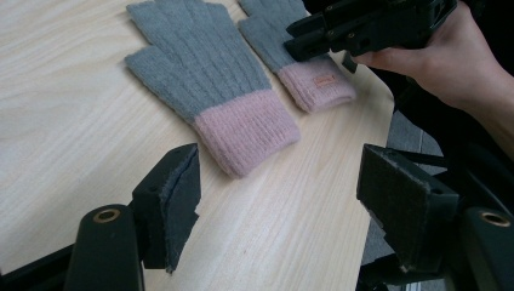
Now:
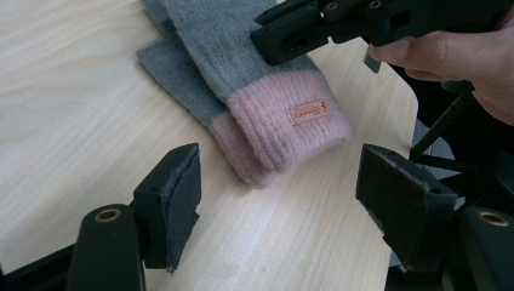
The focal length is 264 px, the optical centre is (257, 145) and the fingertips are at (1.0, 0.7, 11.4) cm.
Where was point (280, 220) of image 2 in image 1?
[260, 207]
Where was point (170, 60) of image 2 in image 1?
[156, 64]
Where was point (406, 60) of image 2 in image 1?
[371, 63]
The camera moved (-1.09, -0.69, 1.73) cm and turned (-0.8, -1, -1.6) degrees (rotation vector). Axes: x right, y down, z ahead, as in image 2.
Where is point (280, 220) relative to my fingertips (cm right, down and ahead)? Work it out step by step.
In image 1: (260, 207)
Lens distortion: small
Without the rotation = (260, 207) rotated by (0.8, 1, 1.6) degrees = (263, 203)
Disparity in x = 263 − 280 = -17 px
Pixels from centre = 263 − 257 = 6 px
Depth = (focal length × move right − pixels from centre × move ahead) / disparity = (264 × (-1.09) − 6 × 1.73) / (-17) = (-287.76 − 10.38) / (-17) = -298.14 / (-17) = 17.5 cm
Right of the camera = (x − centre x) × depth / focal length = (280 − 257) × 17.5 / 264 = 1.5 cm
Down from the camera = (y − centre y) × depth / focal length = (220 − 145) × 17.5 / 264 = 5.0 cm
Offset = (right, down, depth) − fingertips = (1.5, 5.0, 17.5) − (1.0, 0.7, 11.4) = (0.5, 4.3, 6.1) cm
Would closing now pinch that exact spot? no
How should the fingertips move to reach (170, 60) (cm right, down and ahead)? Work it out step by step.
In image 1: (156, 64)
Lens distortion: small
Without the rotation = (156, 64) rotated by (0.8, 1, 1.6) degrees = (163, 58)
Disparity in x = 163 − 170 = -7 px, too small to triangulate
Estimated depth ≈ 16.9 cm
Right of the camera = (x − centre x) × depth / focal length = (170 − 257) × 16.9 / 264 = -5.6 cm
Down from the camera = (y − centre y) × depth / focal length = (60 − 145) × 16.9 / 264 = -5.4 cm
Offset = (right, down, depth) − fingertips = (-5.6, -5.4, 16.9) − (1.0, 0.7, 11.4) = (-6.6, -6.1, 5.5) cm
Would closing now pinch that exact spot? no
